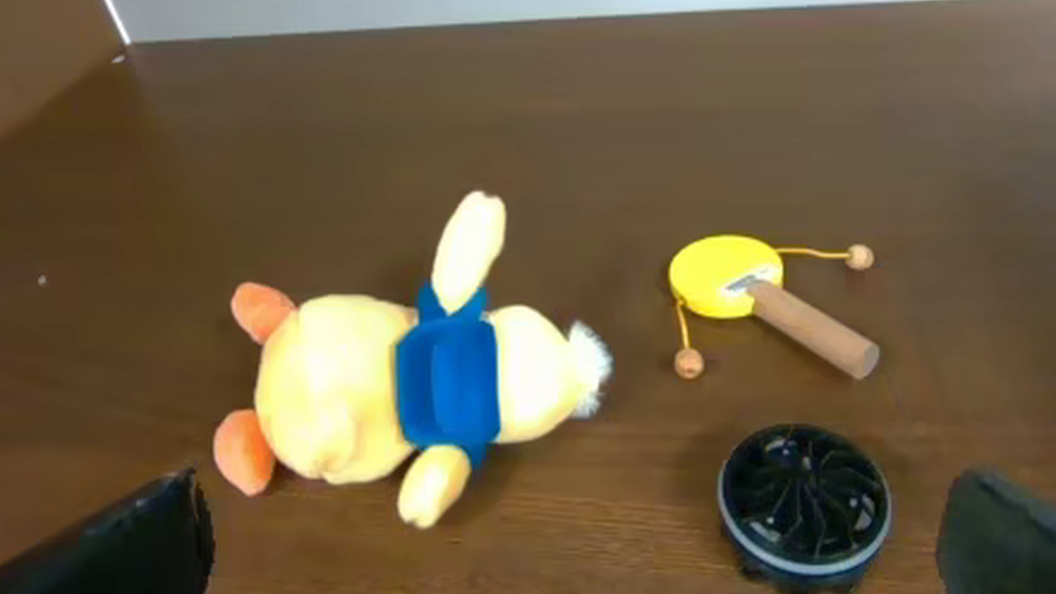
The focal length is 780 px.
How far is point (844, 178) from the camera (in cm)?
40.8
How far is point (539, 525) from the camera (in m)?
0.269
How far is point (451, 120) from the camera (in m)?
0.513
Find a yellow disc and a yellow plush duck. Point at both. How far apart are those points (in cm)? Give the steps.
Yellow disc: at (717, 262), depth ≈ 34.6 cm
Yellow plush duck: at (441, 379), depth ≈ 26.1 cm
Gap across the image ≈ 11.4 cm
Depth gap = 34.6 - 26.1 = 8.5 cm
Distance = √(gap across the image² + depth gap²) = √(11.4² + 8.5²) = 14.2 cm
